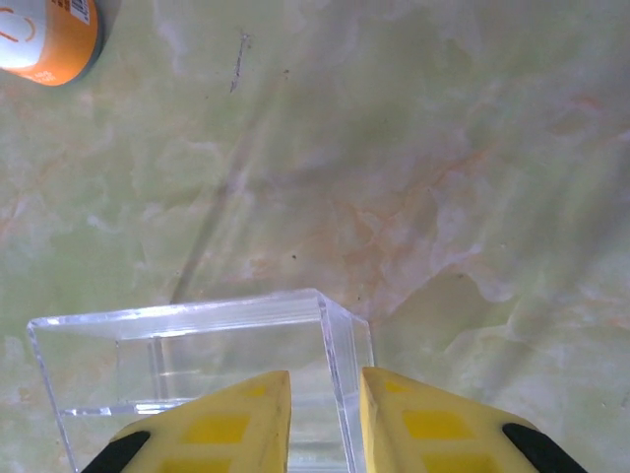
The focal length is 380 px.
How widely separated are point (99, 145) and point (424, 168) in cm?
16.0

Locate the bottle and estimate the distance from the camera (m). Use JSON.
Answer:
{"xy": [44, 40], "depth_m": 0.164}

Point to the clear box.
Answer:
(188, 345)

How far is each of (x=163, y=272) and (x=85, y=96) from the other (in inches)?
3.95

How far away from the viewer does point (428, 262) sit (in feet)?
0.518

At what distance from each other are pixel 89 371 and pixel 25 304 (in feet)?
0.173

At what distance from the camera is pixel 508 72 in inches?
5.89

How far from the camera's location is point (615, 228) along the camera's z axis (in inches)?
5.60

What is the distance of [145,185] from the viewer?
18.7cm

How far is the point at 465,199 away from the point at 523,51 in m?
0.061

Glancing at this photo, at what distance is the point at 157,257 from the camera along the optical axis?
187 millimetres

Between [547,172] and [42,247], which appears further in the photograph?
[42,247]

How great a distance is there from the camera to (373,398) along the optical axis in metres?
0.074

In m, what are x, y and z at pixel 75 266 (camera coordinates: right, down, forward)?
(-0.126, 0.015, 0.198)

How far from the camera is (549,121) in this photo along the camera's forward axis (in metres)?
0.147

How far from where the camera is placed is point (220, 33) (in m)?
0.177

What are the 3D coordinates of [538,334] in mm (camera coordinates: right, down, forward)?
(87, 38, 149)

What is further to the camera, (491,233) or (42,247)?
(42,247)

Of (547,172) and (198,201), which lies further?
(198,201)
